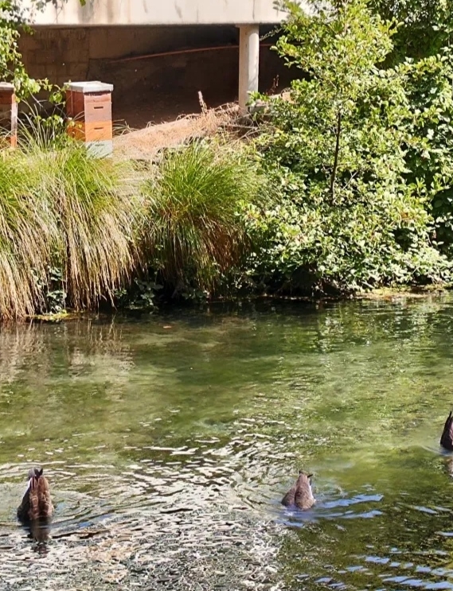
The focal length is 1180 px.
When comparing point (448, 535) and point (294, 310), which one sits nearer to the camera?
point (448, 535)

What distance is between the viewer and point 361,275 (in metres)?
14.4

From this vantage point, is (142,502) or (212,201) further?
(212,201)

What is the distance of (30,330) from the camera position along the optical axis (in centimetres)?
1266

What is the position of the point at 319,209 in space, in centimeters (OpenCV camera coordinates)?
(111, -102, 1412)

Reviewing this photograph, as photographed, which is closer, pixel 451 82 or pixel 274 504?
pixel 274 504

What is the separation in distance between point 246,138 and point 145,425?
8.22 metres

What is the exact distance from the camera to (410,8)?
16.1 m

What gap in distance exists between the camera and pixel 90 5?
17.5m

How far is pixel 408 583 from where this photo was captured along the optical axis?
20.5 ft

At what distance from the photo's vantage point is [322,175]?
47.9ft

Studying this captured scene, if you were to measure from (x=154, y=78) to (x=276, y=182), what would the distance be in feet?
25.7

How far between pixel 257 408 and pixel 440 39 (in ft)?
27.3

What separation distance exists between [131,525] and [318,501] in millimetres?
1233

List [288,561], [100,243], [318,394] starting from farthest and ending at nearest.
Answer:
1. [100,243]
2. [318,394]
3. [288,561]

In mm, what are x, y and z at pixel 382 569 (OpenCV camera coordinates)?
(861, 1512, 6459)

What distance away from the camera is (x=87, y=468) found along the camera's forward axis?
8.23 meters

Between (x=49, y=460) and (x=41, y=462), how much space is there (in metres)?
0.08

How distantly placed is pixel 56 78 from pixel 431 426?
12816mm

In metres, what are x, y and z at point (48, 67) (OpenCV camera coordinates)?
(-3.02, -3.87, 20.05)

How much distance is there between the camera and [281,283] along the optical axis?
14427 millimetres

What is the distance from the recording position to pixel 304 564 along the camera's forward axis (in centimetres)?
656

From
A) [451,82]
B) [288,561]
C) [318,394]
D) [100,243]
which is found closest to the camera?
[288,561]
